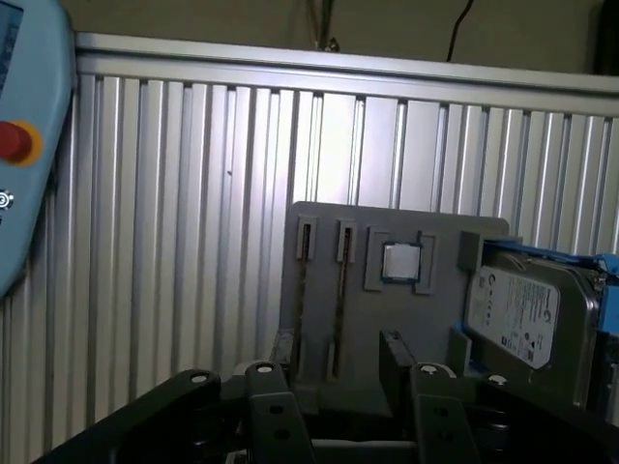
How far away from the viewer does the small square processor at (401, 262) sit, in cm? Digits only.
34.3

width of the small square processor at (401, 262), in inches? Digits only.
1.3

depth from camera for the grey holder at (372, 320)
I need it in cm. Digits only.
35.8

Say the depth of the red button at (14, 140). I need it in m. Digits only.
0.295

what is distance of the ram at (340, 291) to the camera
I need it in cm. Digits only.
35.1

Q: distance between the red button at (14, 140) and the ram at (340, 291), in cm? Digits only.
29.3

